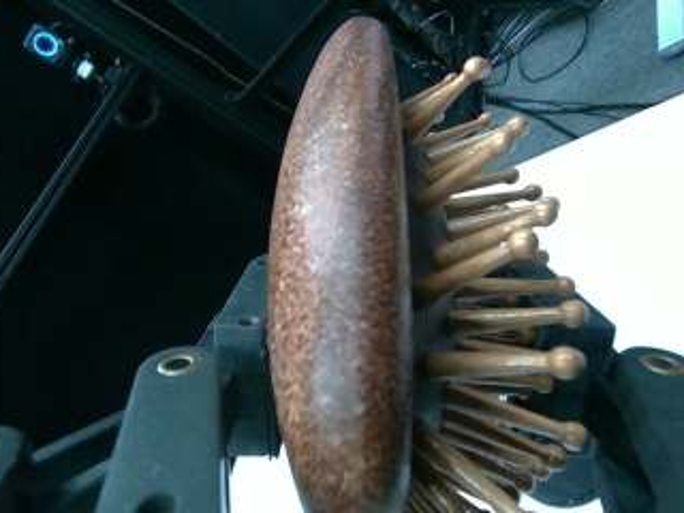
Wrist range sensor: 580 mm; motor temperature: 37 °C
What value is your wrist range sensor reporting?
The wrist range sensor is reporting 580 mm.
Checking: how far is the point at (60, 460) from my camera right now?
2.6 inches
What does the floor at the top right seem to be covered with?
Grey carpet
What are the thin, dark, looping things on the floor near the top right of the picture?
Black cables
Is the point at (644, 308) nearer to the camera than the pins at (496, 257), or the other way round?
the pins at (496, 257)
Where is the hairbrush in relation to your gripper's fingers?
The hairbrush is between your gripper's fingers.
